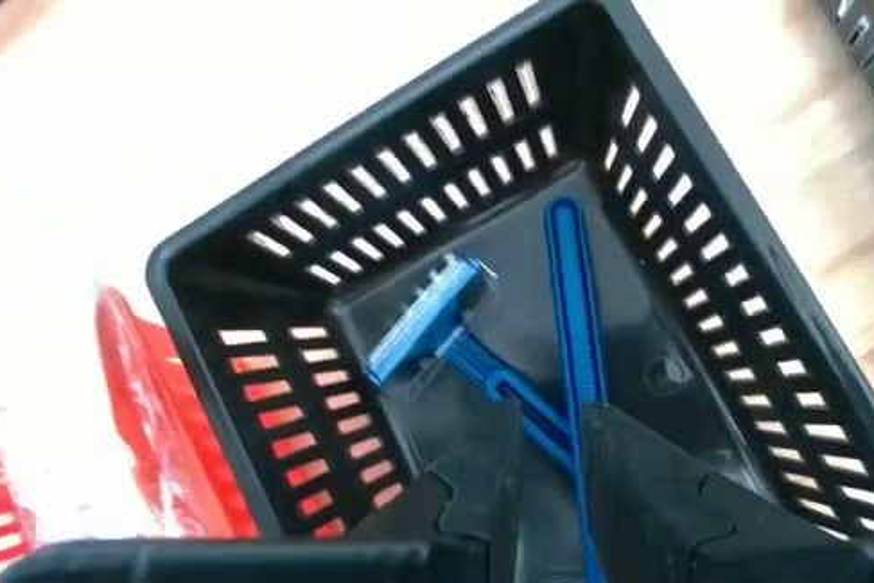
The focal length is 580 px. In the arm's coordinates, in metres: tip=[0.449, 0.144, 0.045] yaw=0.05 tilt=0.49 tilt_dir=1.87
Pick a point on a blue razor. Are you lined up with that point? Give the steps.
Blue razor: at (562, 286)
Spot straight below the gripper: (560, 422)
Gap right in the picture ≈ 0.001 m
Gap up in the picture ≈ 0.033 m
Picture right, in the arm's axes = (cos(yaw), sin(yaw)) = (cos(0.05), sin(0.05)) = (0.999, 0.050)
Picture up, in the arm's axes = (-sin(yaw), cos(yaw)) = (-0.050, 0.999)
Move = gap right × picture right + gap up × picture up = 0.001 × (0.999, 0.050) + 0.033 × (-0.050, 0.999) = (-0.001, 0.033) m
Goal = tip + move = (0.449, 0.144) + (-0.001, 0.033) = (0.448, 0.177) m
Length of the move = √((-0.001)² + 0.033²) = 0.033 m
Lined up (within 0.02 m)? 0.033 ≥ 0.02, so no
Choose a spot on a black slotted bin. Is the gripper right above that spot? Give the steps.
Black slotted bin: at (738, 388)
Spot straight below the gripper: (560, 422)
Gap right in the picture ≈ 0.041 m
Gap up in the picture ≈ 0.008 m
Picture right, in the arm's axes = (cos(yaw), sin(yaw)) = (cos(0.05), sin(0.05)) = (0.999, 0.050)
Picture up, in the arm's axes = (-sin(yaw), cos(yaw)) = (-0.050, 0.999)
Move = gap right × picture right + gap up × picture up = 0.041 × (0.999, 0.050) + 0.008 × (-0.050, 0.999) = (0.041, 0.010) m
Goal = tip + move = (0.449, 0.144) + (0.041, 0.010) = (0.490, 0.154) m
Length of the move = √(0.041² + 0.010²) = 0.042 m
Lined up (within 0.02 m)? 0.042 ≥ 0.02, so no
